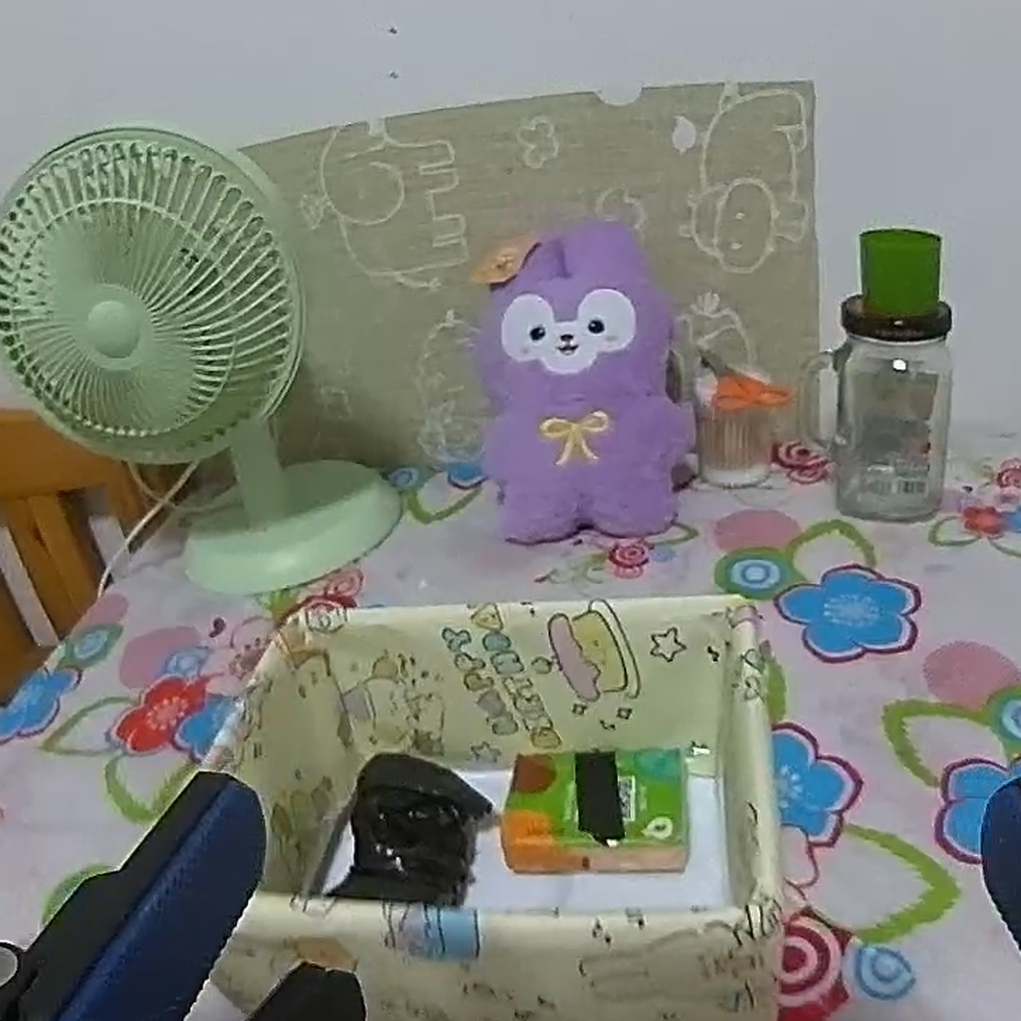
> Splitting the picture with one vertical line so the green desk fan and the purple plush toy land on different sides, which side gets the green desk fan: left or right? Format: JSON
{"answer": "left"}
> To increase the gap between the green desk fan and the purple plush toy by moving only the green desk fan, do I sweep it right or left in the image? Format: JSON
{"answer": "left"}
